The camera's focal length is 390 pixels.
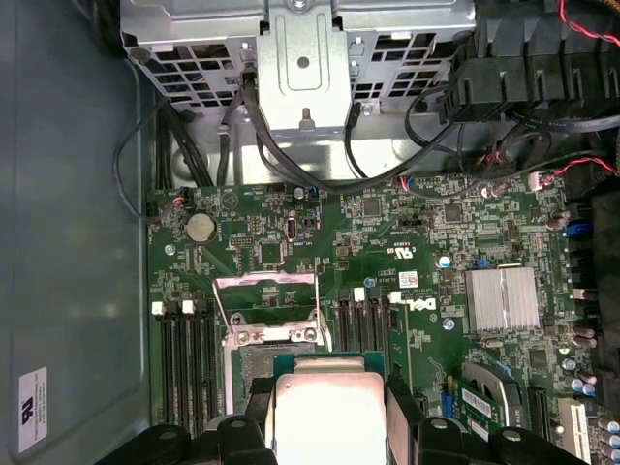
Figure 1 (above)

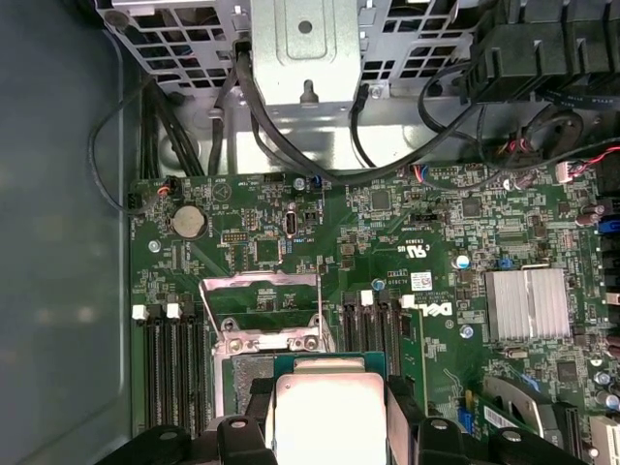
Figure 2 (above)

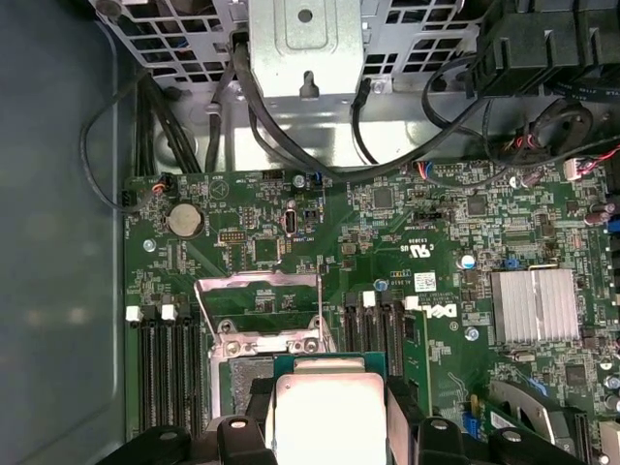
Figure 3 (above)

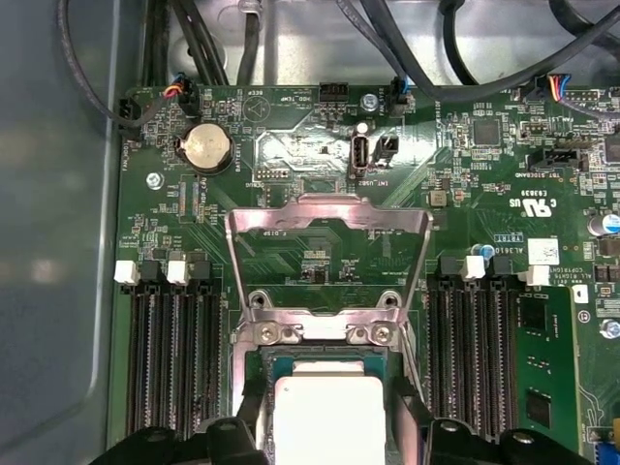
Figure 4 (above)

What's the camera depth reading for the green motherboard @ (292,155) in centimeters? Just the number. 16.9
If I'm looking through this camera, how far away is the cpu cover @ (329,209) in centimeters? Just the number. 10.9
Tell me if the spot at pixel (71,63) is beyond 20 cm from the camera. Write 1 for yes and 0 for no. 0
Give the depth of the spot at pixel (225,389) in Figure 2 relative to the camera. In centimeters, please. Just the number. 23.5
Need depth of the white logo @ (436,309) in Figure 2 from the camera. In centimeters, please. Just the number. 24.1
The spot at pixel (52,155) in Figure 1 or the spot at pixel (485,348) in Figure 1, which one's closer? spot at pixel (52,155) in Figure 1
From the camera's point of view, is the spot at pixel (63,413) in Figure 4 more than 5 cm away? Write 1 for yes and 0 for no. 1
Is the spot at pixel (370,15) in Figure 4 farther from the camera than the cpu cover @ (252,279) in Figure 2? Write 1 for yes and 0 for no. 0
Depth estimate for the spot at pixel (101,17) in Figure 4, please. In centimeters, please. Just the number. 15.8
